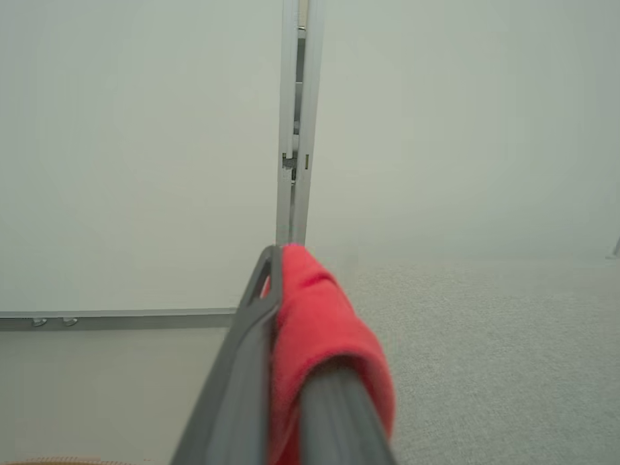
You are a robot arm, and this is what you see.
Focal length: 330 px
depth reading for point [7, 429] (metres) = 0.567
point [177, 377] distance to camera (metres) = 0.738
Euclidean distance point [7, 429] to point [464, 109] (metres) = 1.190
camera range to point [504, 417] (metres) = 0.310
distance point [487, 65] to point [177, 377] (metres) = 1.003
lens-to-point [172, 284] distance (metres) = 0.826
